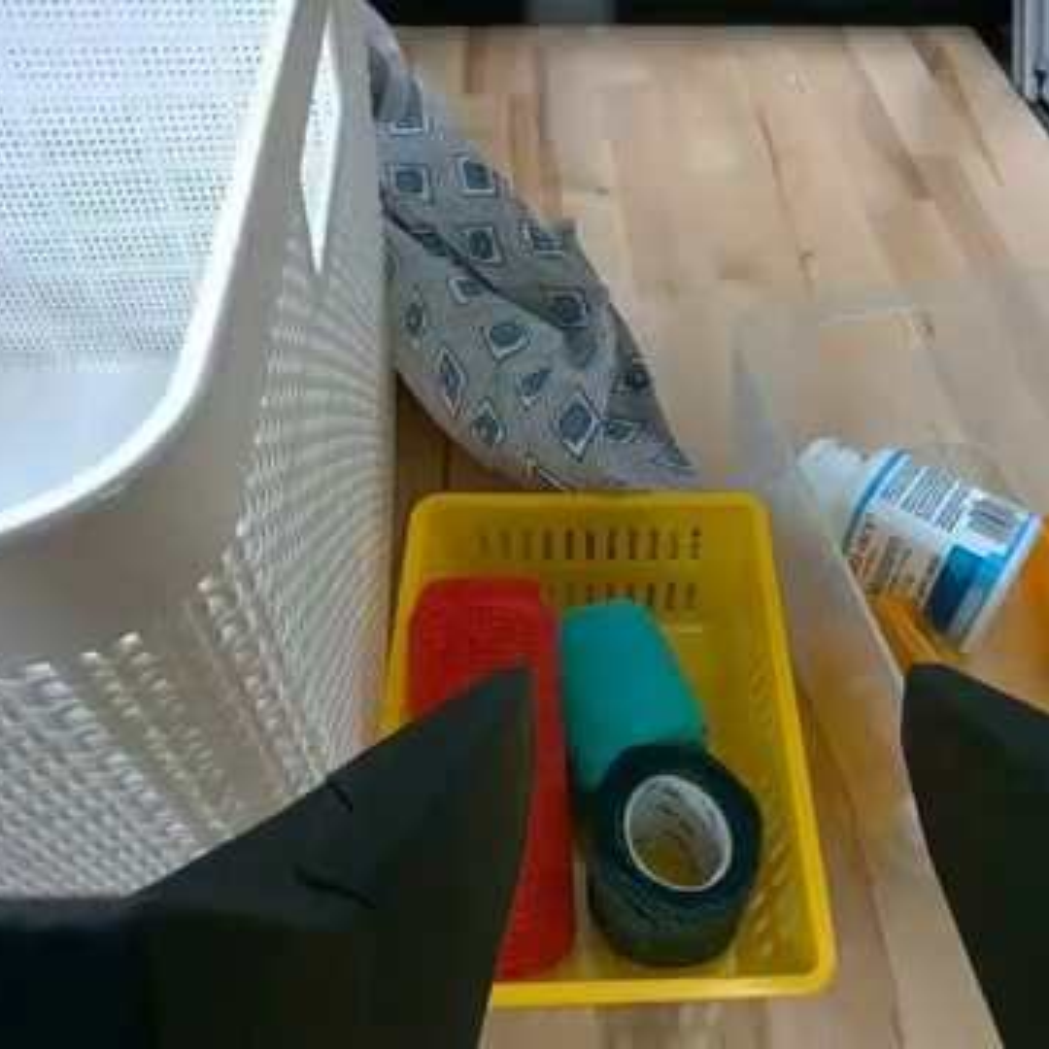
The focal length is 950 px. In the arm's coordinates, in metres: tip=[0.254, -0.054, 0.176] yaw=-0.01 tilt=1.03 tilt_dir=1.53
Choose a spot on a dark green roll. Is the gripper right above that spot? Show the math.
Dark green roll: at (677, 840)
Going straight down, the gripper lands at: (655, 1004)
Error right in the picture: about 0.007 m
Error up in the picture: about 0.043 m
Picture right, in the arm's axes = (cos(yaw), sin(yaw)) = (cos(-0.01), sin(-0.01)) = (1.000, -0.010)
Picture up, in the arm's axes = (-sin(yaw), cos(yaw)) = (0.010, 1.000)
Move = error right * picture right + error up * picture up = 0.007 * (1.000, -0.010) + 0.043 * (0.010, 1.000) = (0.007, 0.043) m
Goal = tip + move = (0.254, -0.054) + (0.007, 0.043) = (0.261, -0.011) m
Distance to move = sqrt(0.007^2 + 0.043^2) = 0.044 m
Lined up (within 0.02 m)? 0.044 >= 0.02, so no
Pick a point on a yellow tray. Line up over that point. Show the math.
Yellow tray: at (785, 764)
Going straight down, the gripper lands at: (655, 1004)
Error right in the picture: about 0.035 m
Error up in the picture: about 0.059 m
Picture right, in the arm's axes = (cos(yaw), sin(yaw)) = (cos(-0.01), sin(-0.01)) = (1.000, -0.010)
Picture up, in the arm's axes = (-sin(yaw), cos(yaw)) = (0.010, 1.000)
Move = error right * picture right + error up * picture up = 0.035 * (1.000, -0.010) + 0.059 * (0.010, 1.000) = (0.036, 0.059) m
Goal = tip + move = (0.254, -0.054) + (0.036, 0.059) = (0.290, 0.005) m
Distance to move = sqrt(0.036^2 + 0.059^2) = 0.069 m
Lined up already (within 0.02 m)? 0.069 >= 0.02, so no
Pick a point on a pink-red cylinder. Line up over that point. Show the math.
Pink-red cylinder: at (482, 625)
Going straight down, the gripper lands at: (655, 1004)
Error right in the picture: about -0.049 m
Error up in the picture: about 0.095 m
Picture right, in the arm's axes = (cos(yaw), sin(yaw)) = (cos(-0.01), sin(-0.01)) = (1.000, -0.010)
Picture up, in the arm's axes = (-sin(yaw), cos(yaw)) = (0.010, 1.000)
Move = error right * picture right + error up * picture up = -0.049 * (1.000, -0.010) + 0.095 * (0.010, 1.000) = (-0.048, 0.095) m
Goal = tip + move = (0.254, -0.054) + (-0.048, 0.095) = (0.206, 0.041) m
Distance to move = sqrt((-0.048)^2 + 0.095^2) = 0.106 m
Lined up already (within 0.02 m)? 0.106 >= 0.02, so no
